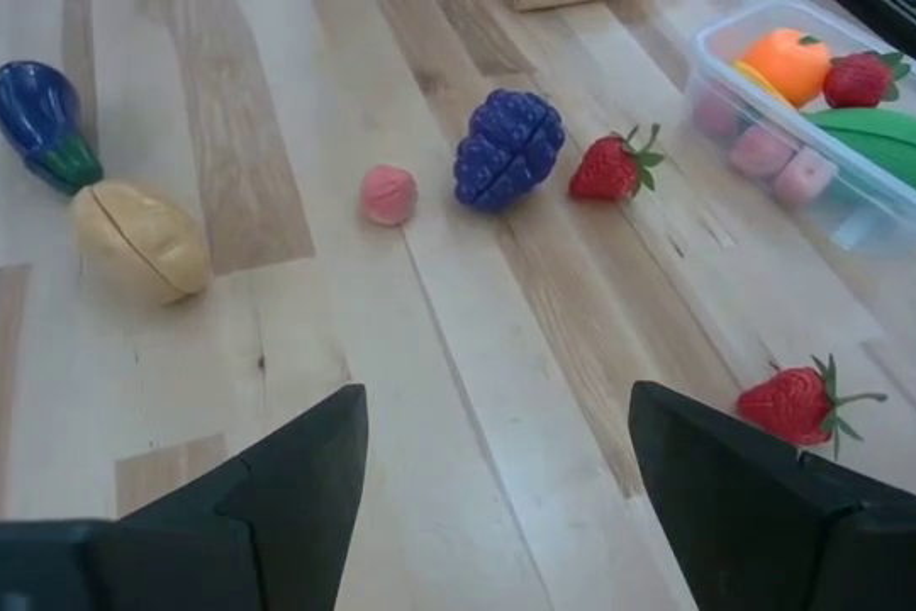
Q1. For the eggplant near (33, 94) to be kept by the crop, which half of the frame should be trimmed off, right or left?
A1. right

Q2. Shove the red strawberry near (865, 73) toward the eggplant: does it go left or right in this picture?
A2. left

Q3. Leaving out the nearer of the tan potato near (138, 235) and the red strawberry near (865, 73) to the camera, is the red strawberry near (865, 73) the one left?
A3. yes

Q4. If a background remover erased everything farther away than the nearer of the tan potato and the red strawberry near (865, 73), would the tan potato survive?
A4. yes

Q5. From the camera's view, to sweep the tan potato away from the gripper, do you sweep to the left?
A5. yes

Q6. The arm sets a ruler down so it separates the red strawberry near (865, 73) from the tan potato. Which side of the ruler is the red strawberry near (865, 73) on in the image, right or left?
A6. right

